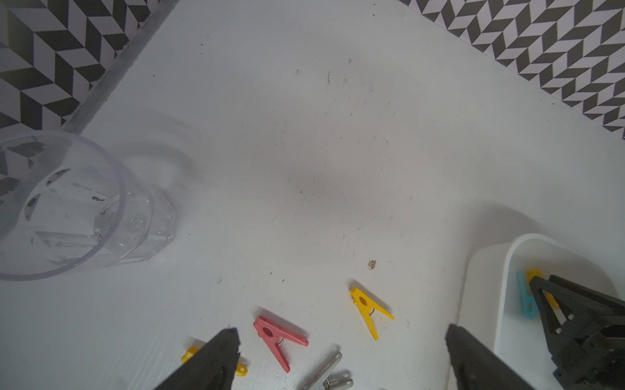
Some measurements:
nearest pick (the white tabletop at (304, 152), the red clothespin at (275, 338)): the red clothespin
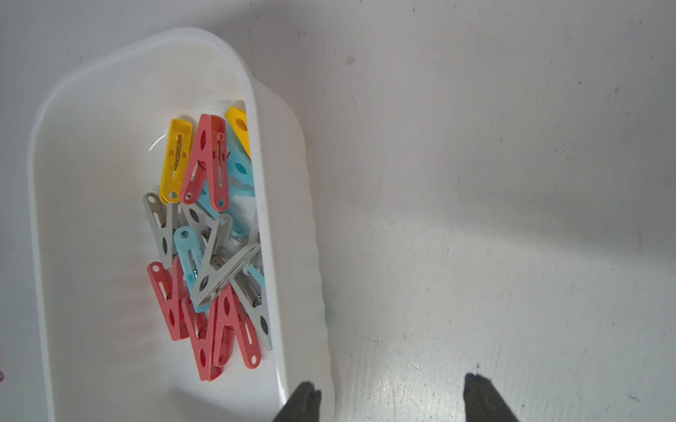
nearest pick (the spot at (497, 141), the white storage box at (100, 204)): the spot at (497, 141)
